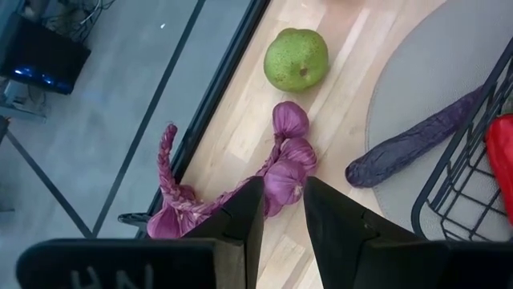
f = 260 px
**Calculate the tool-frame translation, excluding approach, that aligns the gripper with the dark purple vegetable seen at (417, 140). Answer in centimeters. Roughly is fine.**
15 cm to the right, 3 cm down

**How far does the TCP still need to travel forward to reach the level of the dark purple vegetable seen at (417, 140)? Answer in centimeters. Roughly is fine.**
15 cm

